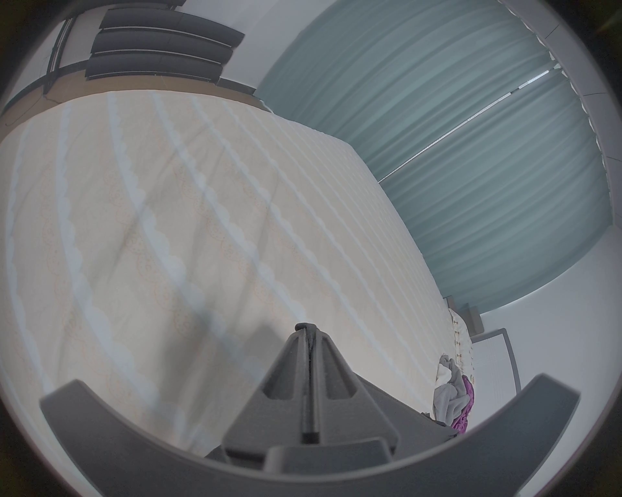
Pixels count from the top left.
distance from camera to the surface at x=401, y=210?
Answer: Looks like 51.1 in.
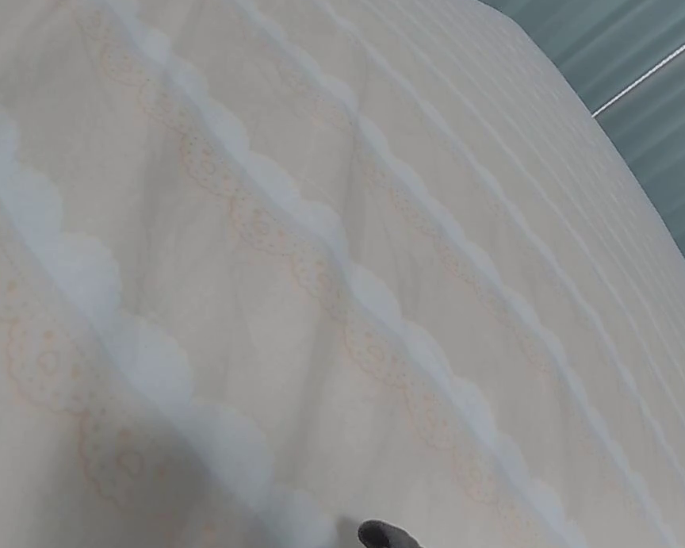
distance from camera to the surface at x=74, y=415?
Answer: Looks like 3.1 in.
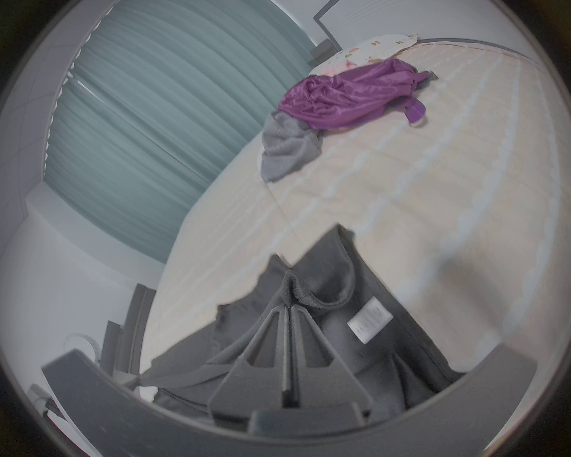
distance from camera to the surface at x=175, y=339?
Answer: Looks like 11.1 in.
